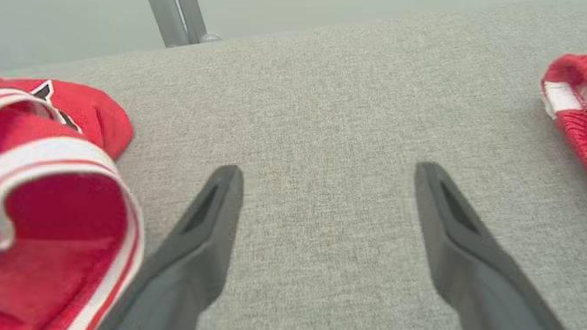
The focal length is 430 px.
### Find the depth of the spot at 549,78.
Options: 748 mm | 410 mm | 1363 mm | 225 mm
225 mm

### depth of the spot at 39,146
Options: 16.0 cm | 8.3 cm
16.0 cm

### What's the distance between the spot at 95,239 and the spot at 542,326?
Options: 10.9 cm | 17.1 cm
17.1 cm

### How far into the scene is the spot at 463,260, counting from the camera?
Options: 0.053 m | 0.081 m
0.081 m

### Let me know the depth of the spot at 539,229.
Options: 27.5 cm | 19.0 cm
19.0 cm

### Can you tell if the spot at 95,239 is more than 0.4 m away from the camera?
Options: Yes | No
No

